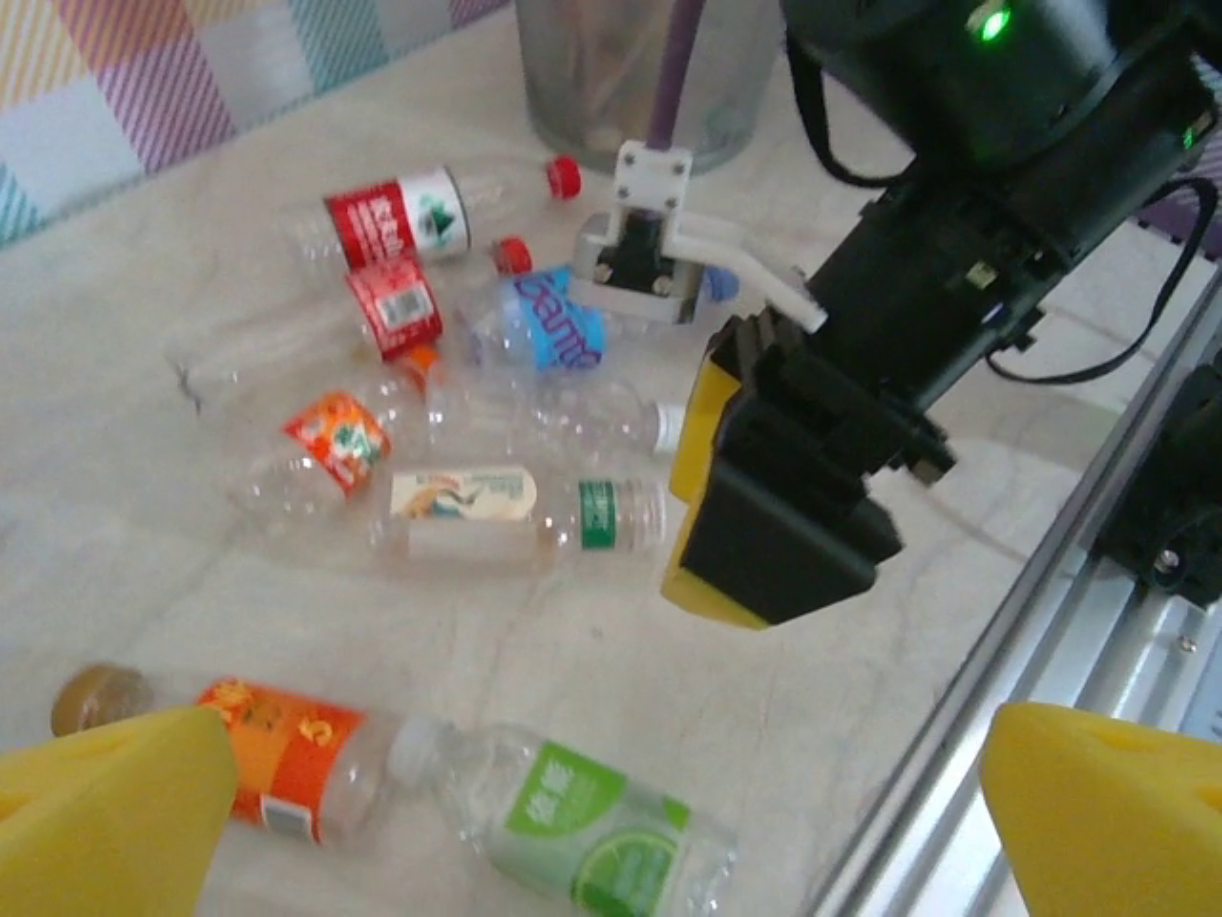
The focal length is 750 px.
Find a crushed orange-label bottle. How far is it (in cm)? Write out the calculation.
Location: (342, 436)
Opposite edges: (310, 405), (372, 467)
Size in pixels = sqrt((372 - 310)**2 + (467 - 405)**2) = 88 px
Physical size ~ 5.0 cm
Distance = focal length * physical size / size in pixels = 750 * 5.0 / 88 = 42.6 cm
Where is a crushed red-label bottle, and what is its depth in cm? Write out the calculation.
Location: (392, 300)
Opposite edges: (380, 263), (416, 347)
Size in pixels = sqrt((416 - 380)**2 + (347 - 263)**2) = 91 px
Physical size ~ 5.8 cm
Distance = focal length * physical size / size in pixels = 750 * 5.8 / 91 = 47.8 cm
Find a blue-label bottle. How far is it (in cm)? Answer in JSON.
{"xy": [554, 316], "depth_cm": 46.5}
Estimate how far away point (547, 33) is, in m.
0.574
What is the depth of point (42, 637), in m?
0.409
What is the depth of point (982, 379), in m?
0.537
